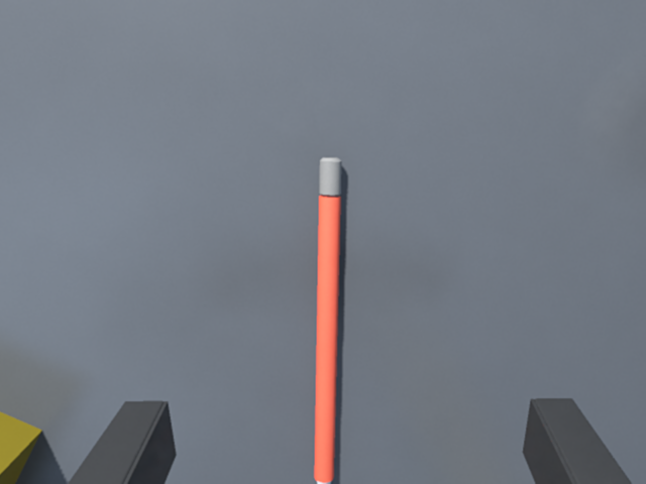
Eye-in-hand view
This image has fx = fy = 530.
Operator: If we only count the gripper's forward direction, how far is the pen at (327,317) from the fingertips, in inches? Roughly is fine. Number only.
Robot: 2
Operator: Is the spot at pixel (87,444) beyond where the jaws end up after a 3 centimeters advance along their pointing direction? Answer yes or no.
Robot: Yes
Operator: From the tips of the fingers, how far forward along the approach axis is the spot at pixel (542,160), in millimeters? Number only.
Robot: 77
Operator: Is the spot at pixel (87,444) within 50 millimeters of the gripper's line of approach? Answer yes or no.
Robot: No
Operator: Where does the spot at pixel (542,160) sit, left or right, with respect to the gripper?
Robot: right
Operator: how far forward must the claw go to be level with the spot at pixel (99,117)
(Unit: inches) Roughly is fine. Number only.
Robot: 3
